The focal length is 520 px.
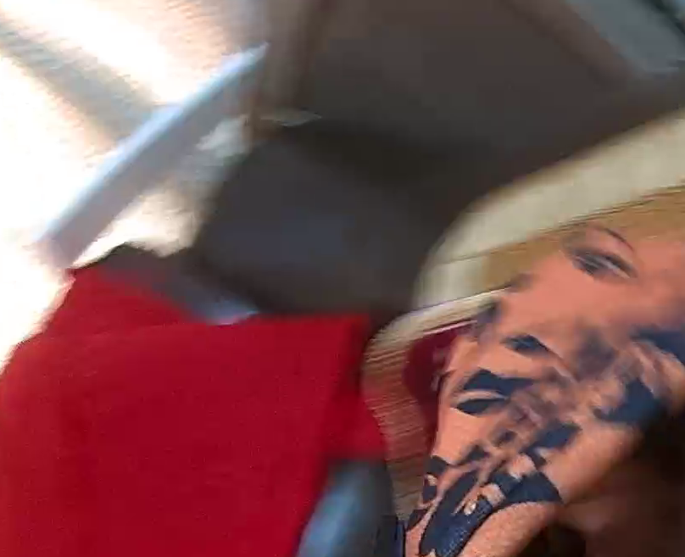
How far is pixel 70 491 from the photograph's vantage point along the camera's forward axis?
27.3 centimetres

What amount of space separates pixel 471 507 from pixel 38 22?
1.043 meters

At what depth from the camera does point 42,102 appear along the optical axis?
73.0 centimetres

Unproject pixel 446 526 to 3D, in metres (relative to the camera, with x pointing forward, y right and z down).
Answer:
(0.070, 0.015, 0.037)

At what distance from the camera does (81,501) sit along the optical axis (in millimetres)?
269

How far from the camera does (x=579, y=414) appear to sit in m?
0.065

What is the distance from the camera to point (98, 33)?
2.556 ft

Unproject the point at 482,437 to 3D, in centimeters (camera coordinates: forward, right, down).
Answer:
(7.5, 2.2, 2.4)

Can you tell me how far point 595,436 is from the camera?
0.062 m

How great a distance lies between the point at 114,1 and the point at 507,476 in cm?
106.7

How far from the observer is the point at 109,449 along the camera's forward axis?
0.932ft

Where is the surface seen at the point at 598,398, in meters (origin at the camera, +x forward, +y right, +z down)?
(0.065, 0.036, 0.016)

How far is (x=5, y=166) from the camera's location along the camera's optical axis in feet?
2.306

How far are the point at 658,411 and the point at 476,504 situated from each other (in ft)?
0.098

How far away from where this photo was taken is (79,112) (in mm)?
743
